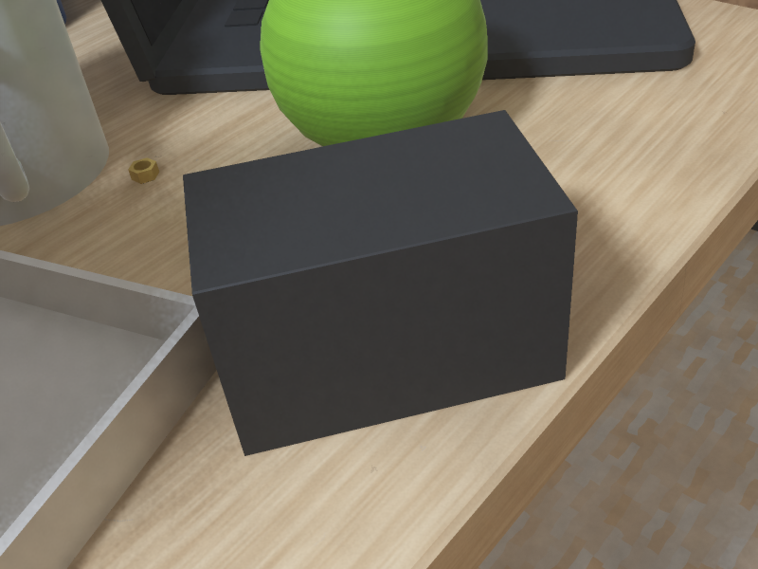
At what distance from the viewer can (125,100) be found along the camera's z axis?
0.375 meters

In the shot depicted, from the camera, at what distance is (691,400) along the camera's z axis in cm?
125.9

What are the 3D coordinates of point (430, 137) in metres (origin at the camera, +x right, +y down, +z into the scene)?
(0.014, -0.039, 0.217)

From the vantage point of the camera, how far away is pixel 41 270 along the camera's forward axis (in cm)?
25.0

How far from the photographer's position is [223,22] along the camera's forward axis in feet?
1.317

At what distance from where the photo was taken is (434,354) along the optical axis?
0.678 ft

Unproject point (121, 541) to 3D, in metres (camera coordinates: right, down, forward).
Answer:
(-0.062, 0.062, 0.199)

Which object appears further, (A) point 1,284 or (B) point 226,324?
(A) point 1,284

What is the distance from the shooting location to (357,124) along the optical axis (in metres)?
0.280

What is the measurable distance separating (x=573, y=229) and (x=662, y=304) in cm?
8.1

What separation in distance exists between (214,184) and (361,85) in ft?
0.264

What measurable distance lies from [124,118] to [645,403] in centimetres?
107.0

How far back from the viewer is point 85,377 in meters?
0.239

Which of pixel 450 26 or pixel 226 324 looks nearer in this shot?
pixel 226 324

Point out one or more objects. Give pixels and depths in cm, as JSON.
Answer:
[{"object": "block", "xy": [381, 278], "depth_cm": 18.7}]

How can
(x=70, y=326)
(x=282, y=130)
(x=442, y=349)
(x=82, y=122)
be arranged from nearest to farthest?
(x=442, y=349) < (x=70, y=326) < (x=82, y=122) < (x=282, y=130)

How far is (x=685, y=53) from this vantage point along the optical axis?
0.341 m

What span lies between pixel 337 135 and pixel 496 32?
11.7 centimetres
